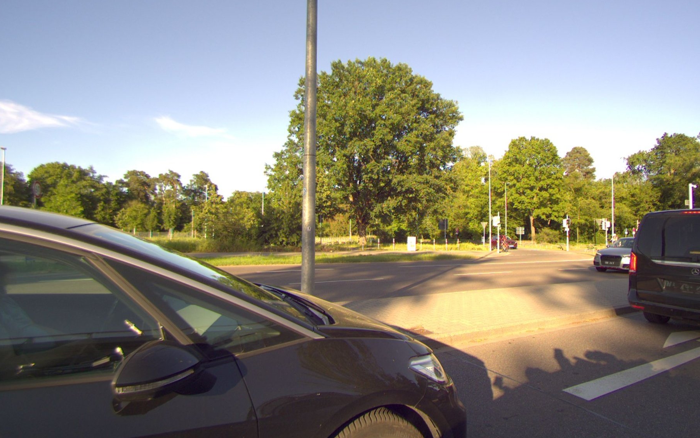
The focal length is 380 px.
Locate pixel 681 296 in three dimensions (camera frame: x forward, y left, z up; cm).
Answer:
(536, -479, -108)

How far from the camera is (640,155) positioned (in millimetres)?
76947

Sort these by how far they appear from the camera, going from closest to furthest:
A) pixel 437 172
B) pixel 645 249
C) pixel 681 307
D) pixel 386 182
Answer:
pixel 681 307 → pixel 645 249 → pixel 437 172 → pixel 386 182

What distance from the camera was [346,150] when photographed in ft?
120

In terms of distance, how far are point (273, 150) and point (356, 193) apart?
10963 mm

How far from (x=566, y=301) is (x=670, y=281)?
1931mm

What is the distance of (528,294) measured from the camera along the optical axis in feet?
25.6

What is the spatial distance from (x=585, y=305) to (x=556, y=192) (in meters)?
74.8

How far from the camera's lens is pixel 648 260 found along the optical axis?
561 centimetres

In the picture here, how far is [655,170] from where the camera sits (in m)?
75.6

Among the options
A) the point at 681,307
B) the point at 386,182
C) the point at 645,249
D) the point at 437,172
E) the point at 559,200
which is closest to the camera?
the point at 681,307

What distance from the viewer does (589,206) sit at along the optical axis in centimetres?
7282

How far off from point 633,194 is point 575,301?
262 ft

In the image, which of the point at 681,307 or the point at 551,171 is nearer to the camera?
the point at 681,307

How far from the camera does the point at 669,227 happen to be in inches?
215

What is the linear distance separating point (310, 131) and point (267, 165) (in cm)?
4012

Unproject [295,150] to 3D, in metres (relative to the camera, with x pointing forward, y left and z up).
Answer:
(44.08, 6.21, 7.56)

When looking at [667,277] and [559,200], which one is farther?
[559,200]

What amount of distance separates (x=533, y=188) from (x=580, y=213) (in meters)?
11.9

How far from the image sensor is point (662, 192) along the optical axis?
2896 inches

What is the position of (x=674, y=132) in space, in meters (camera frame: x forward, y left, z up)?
(74.52, -64.70, 16.52)

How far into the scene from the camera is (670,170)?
7502 centimetres

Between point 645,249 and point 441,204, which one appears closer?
point 645,249
